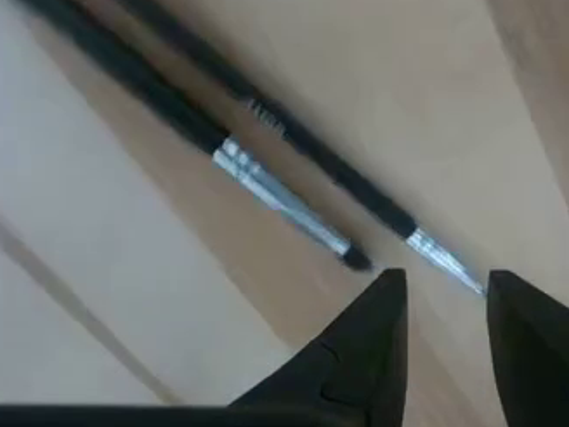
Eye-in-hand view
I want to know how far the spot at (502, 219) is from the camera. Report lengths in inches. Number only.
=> 5.6
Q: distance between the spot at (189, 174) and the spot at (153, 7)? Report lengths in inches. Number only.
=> 1.5
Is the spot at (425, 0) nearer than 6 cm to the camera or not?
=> No.
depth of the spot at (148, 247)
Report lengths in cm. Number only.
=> 15.2
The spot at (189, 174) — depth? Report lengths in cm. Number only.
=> 14.1
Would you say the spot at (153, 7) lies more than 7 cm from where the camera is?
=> Yes.
